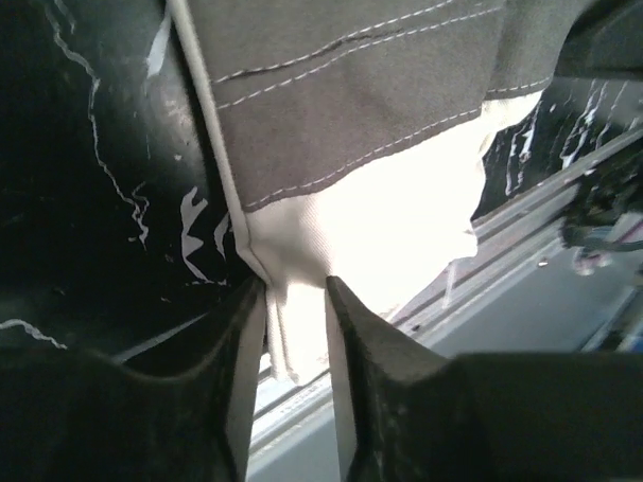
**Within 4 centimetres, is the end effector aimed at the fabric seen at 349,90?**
No.

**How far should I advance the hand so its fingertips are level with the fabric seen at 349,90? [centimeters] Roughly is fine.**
2 centimetres.

